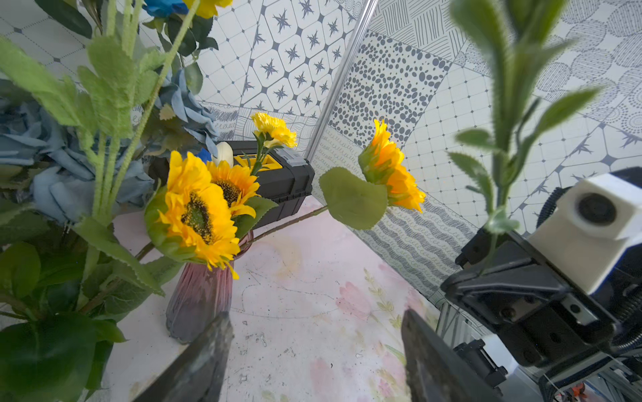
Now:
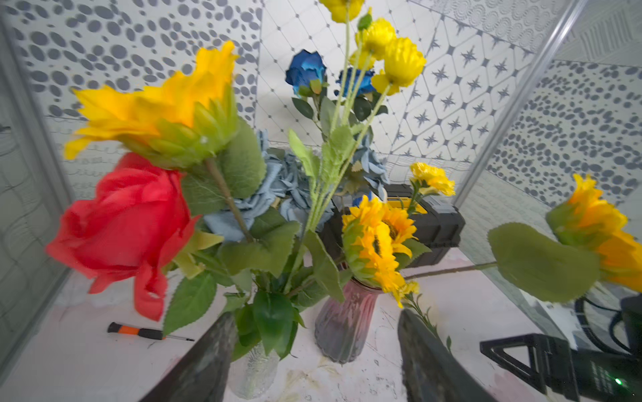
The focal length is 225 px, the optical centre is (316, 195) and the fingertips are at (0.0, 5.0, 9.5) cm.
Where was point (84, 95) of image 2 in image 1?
out of view
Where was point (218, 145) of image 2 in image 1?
out of view
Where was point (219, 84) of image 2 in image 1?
out of view
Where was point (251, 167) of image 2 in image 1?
out of view
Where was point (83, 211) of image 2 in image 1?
out of view
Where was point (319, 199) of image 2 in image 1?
[108, 162]
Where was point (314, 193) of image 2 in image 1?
[95, 154]
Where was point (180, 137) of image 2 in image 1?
out of view
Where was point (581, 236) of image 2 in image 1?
[379, 172]
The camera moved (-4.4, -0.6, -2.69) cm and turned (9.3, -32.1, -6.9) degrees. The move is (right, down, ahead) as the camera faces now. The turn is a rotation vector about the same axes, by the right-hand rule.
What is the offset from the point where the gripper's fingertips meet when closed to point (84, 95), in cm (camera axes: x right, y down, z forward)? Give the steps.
Same point in image 1: out of view, so can't triangulate
Estimated depth ≈ 9.5 cm
Right of the camera ≈ -9.9 cm
Down from the camera ≈ -4.0 cm
From the fingertips = (right, down, depth) − fingertips = (-9.9, -4.0, 9.5) − (0.0, 5.0, 9.5) = (-9.9, -9.0, 0.0) cm
Between the fingers? no
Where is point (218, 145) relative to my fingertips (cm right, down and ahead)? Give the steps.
Same point in image 1: out of view, so can't triangulate
Estimated depth ≈ 11.9 cm
Right of the camera ≈ -5.2 cm
Down from the camera ≈ -2.4 cm
From the fingertips = (right, down, depth) − fingertips = (-5.2, -2.4, 11.9) − (0.0, 5.0, 9.5) = (-5.2, -7.4, 2.4) cm
Between the fingers? no
